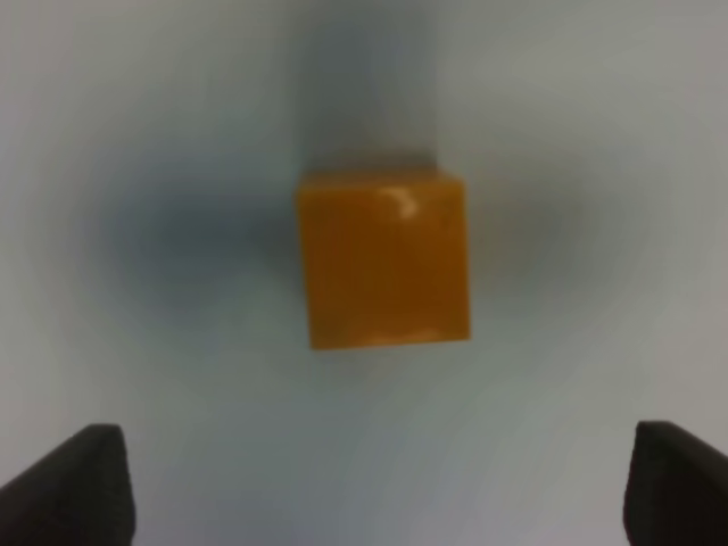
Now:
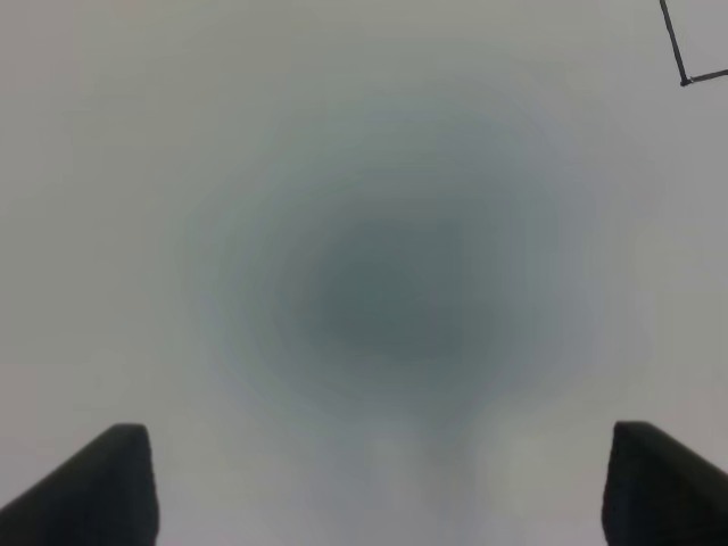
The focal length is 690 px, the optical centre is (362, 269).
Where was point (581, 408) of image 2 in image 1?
[512, 240]
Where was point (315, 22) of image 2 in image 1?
out of view
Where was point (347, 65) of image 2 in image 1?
out of view
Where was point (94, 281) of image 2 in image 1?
out of view
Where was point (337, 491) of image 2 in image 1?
[103, 331]
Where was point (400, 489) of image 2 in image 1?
[209, 336]
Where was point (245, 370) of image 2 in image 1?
out of view
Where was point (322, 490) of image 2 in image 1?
[77, 327]
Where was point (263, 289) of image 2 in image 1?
out of view
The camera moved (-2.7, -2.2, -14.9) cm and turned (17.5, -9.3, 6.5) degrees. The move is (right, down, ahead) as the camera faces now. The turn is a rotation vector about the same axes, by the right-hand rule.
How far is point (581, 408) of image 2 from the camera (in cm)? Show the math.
Same point in image 1: (512, 240)
Lens distortion: small
Corrected for the turn = (512, 240) rotated by (-17.5, 9.3, -6.5) degrees = (650, 434)
Shift in x = 650 - 581 = 69 px
Pixels from centre = 650 - 362 = 288 px
Depth = (focal length × move right - pixels from centre × move ahead) / shift = (690 × (-2.7) - 288 × (-14.9)) / 69 = (-1863 - (-4291.2)) / 69 = 2428.2 / 69 = 35.2 cm
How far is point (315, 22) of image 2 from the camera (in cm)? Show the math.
Same point in image 1: out of view, so can't triangulate
Estimated depth ≈ 37.7 cm
